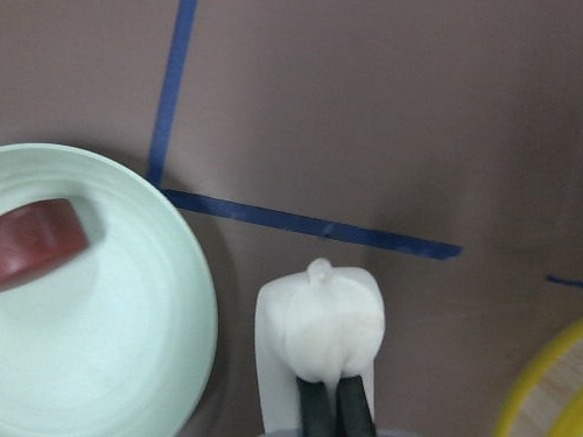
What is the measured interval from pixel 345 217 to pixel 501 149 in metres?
0.102

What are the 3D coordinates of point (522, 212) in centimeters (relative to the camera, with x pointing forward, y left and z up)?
(32.6, -13.9, 0.4)

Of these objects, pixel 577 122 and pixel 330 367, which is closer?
pixel 330 367

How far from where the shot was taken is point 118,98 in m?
0.315

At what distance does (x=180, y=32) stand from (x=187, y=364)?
0.192 metres

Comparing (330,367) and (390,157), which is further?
(390,157)

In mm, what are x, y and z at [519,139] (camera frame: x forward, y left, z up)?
(324, -136, 47)

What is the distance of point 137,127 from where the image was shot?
316 millimetres

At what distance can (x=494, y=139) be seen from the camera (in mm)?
324

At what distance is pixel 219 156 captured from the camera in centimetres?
31.9

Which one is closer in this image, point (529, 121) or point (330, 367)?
point (330, 367)

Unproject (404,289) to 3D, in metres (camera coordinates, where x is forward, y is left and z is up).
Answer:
(0.325, -0.067, -0.043)

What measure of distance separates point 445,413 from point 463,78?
7.90 inches

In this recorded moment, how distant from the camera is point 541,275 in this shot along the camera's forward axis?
328mm

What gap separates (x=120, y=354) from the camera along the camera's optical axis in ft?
1.028

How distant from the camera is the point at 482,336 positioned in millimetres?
327

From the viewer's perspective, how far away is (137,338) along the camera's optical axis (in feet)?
1.029

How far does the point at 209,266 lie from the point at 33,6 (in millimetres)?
182

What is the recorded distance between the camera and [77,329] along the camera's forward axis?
1.022ft

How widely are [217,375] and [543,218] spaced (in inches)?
8.57

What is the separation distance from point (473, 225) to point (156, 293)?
0.629 feet
